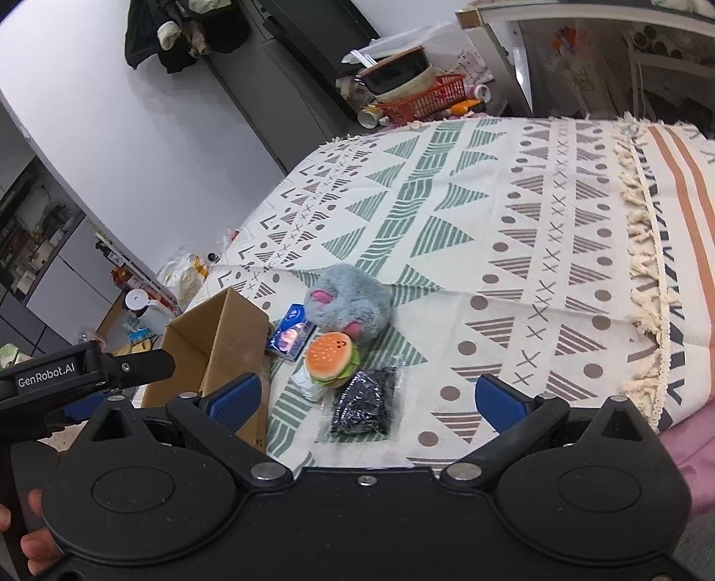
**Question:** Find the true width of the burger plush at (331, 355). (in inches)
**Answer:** Somewhere near 1.9 in.

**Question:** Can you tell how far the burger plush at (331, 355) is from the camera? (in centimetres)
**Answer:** Estimated at 29.8 cm.

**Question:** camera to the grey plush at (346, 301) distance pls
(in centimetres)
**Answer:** 32.8 cm from the camera.

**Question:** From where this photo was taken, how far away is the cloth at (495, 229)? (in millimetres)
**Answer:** Its depth is about 372 mm.

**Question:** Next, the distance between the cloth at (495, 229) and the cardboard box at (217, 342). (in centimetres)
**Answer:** My estimate is 34.4 cm.

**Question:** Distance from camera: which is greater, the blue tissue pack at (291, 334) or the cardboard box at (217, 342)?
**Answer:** The blue tissue pack is deeper.

